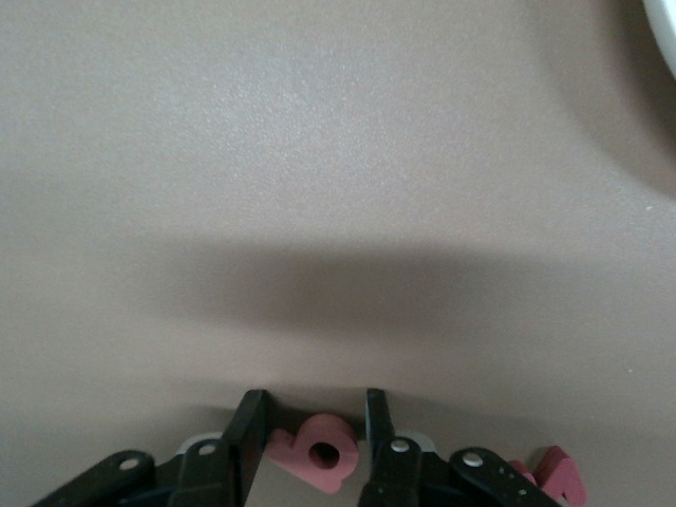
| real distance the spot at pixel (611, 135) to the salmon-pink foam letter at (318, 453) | 0.16 meters |
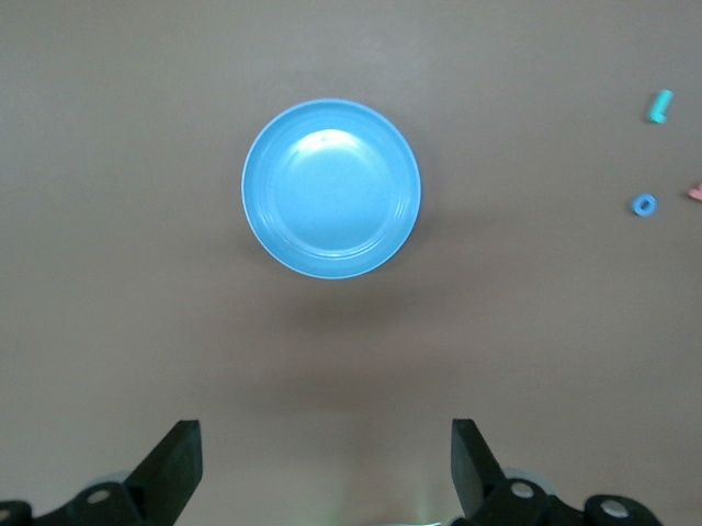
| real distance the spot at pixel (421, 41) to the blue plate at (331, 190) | 0.18 meters |
